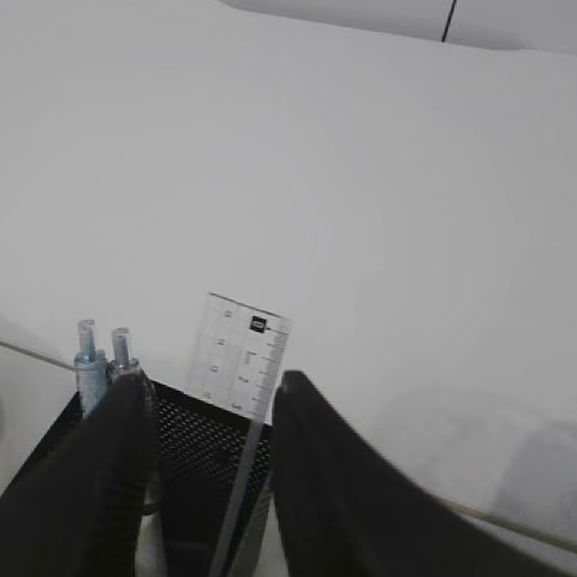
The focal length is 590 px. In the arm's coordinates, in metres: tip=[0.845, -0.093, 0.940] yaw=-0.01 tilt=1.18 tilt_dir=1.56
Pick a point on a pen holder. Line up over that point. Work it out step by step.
Pen holder: at (188, 462)
Going straight down, the gripper lands at: (200, 569)
Gap right in the picture ≈ -0.005 m
Gap up in the picture ≈ 0.027 m
Picture right, in the arm's axes = (cos(yaw), sin(yaw)) = (cos(-0.01), sin(-0.01)) = (1.000, -0.010)
Picture up, in the arm's axes = (-sin(yaw), cos(yaw)) = (0.010, 1.000)
Move = gap right × picture right + gap up × picture up = -0.005 × (1.000, -0.010) + 0.027 × (0.010, 1.000) = (-0.005, 0.027) m
Target = tip + move = (0.845, -0.093) + (-0.005, 0.027) = (0.840, -0.066) m
Distance to move = √((-0.005)² + 0.027²) = 0.027 m
Lined up to begin with (within 0.02 m)? 0.027 ≥ 0.02, so no
